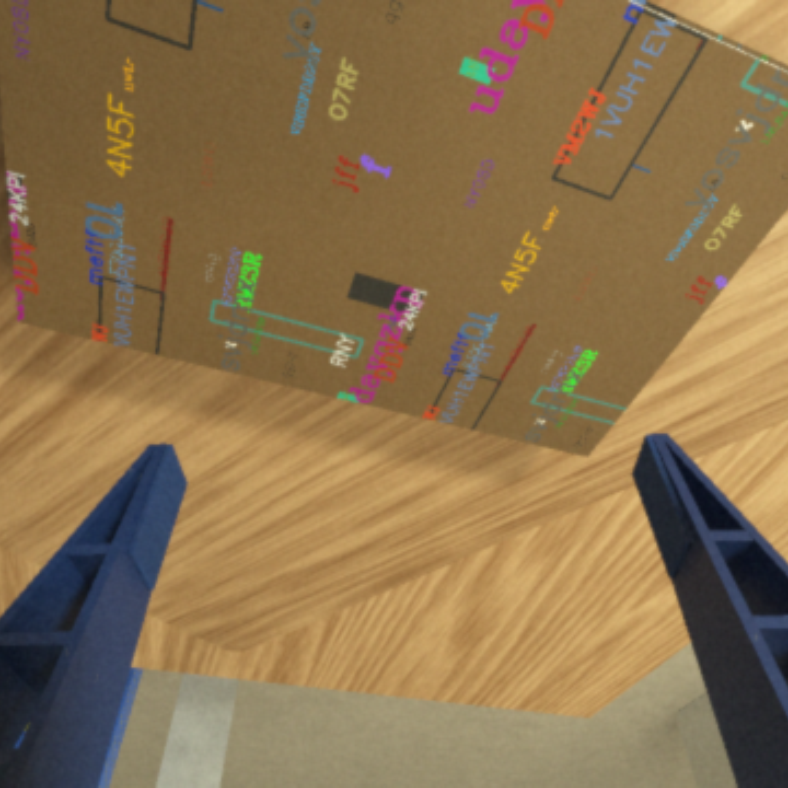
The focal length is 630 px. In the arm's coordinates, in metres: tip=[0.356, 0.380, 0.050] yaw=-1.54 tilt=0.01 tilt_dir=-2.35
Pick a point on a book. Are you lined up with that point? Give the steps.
Book: pixel (399, 191)
Spot straight below the gripper: (403, 236)
Error right in the image ≈ -0.002 m
Error up in the image ≈ 0.015 m
Image right, in the arm's axes = (cos(yaw), sin(yaw)) = (cos(-1.54), sin(-1.54)) = (0.031, -1.000)
Image up, in the arm's axes = (-sin(yaw), cos(yaw)) = (1.000, 0.031)
Move = error right × image right + error up × image up = -0.002 × (0.031, -1.000) + 0.015 × (1.000, 0.031) = (0.015, 0.002) m
Goal = tip + move = (0.356, 0.380) + (0.015, 0.002) = (0.371, 0.382) m
Distance to move = √(0.015² + 0.002²) = 0.015 m
Lined up (within 0.02 m)? 0.015 < 0.02, so yes
